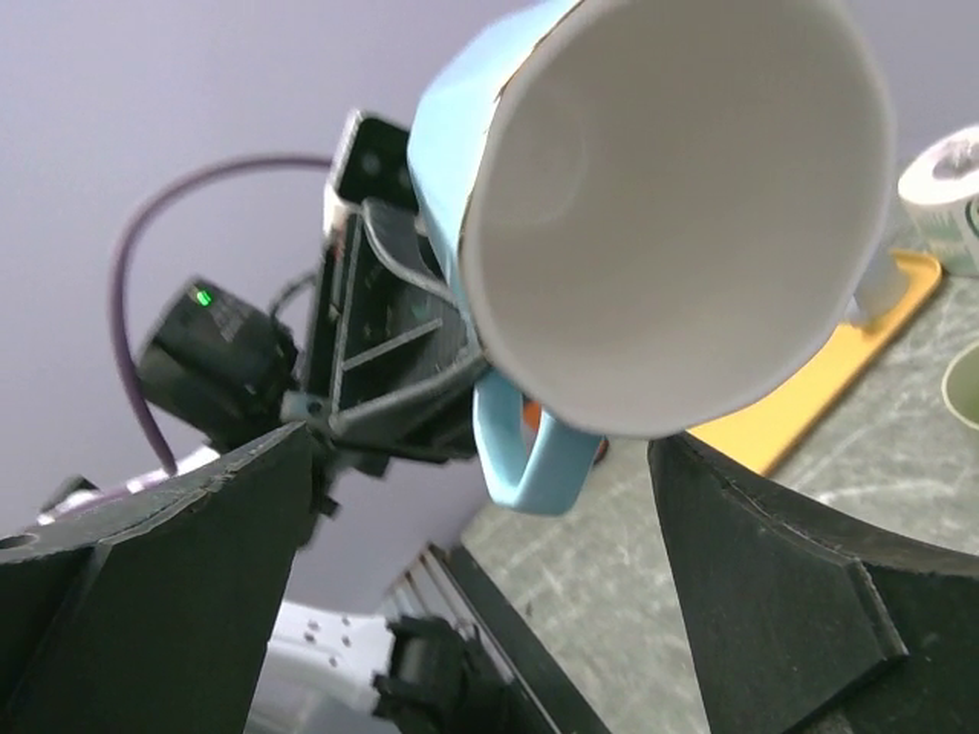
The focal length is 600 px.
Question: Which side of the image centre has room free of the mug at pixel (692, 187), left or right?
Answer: left

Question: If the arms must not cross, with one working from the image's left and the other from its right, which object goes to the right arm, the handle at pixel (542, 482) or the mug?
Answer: the mug

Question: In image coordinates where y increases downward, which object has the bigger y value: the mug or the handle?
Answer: the handle

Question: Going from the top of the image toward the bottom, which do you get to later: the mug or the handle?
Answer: the handle

